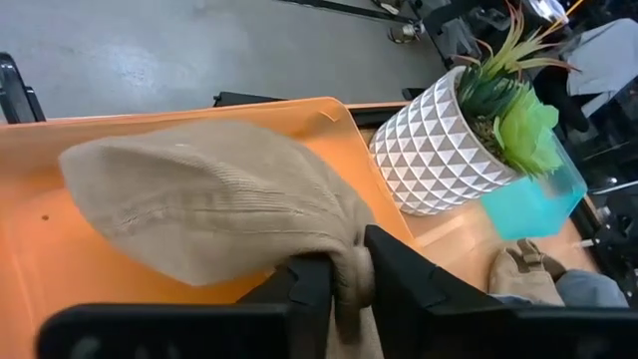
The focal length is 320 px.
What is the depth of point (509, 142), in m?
0.283
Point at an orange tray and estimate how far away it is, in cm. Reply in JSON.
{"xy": [41, 269], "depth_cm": 18.6}
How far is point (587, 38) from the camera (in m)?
2.639
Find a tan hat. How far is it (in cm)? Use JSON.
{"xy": [213, 203], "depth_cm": 9.8}
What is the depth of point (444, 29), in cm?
287.9
